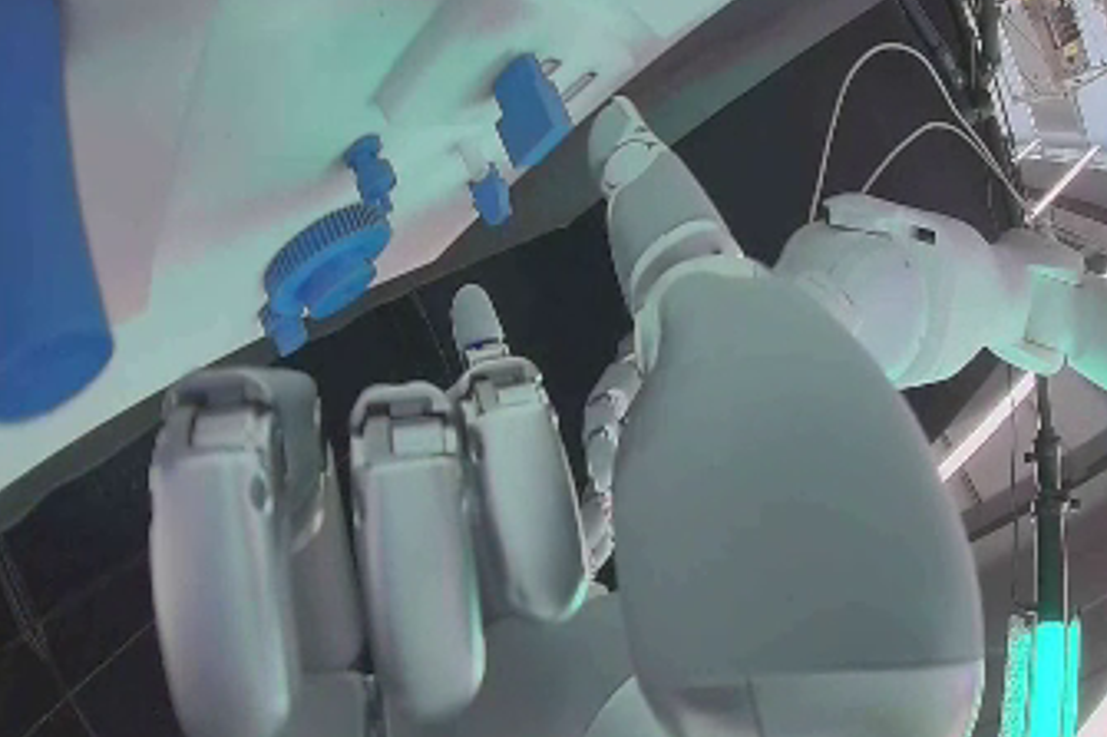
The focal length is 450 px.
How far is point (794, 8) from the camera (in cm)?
30.5
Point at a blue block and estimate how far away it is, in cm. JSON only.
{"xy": [530, 123], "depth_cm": 14.2}
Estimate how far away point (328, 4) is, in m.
0.07
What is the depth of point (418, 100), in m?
0.12
